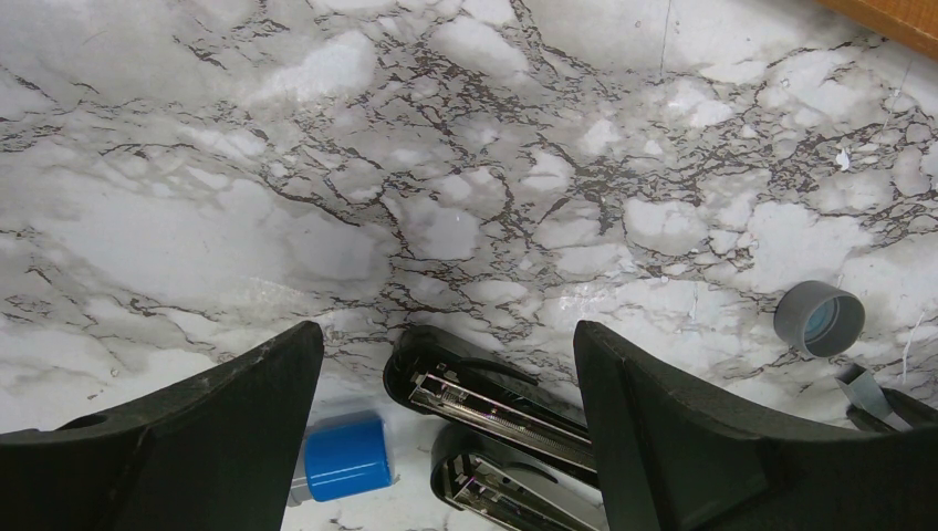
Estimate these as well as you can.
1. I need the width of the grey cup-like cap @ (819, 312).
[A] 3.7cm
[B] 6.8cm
[A] 3.7cm
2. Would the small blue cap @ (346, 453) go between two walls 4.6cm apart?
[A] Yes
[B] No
[A] Yes
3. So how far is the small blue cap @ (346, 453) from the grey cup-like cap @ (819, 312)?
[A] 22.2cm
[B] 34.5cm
[A] 22.2cm
